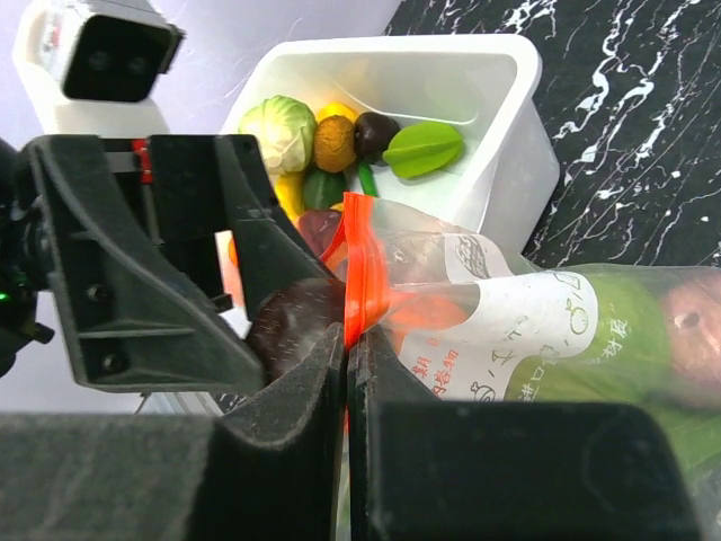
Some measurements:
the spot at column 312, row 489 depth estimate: 7 cm
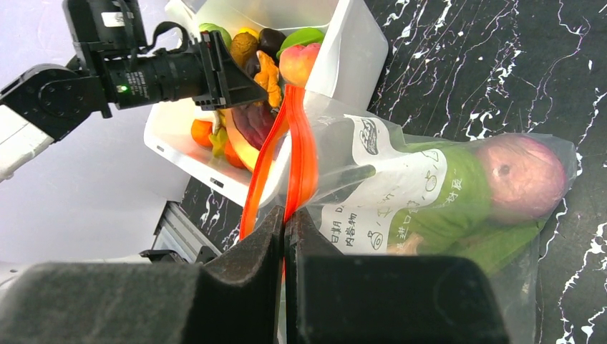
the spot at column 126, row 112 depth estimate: 65 cm
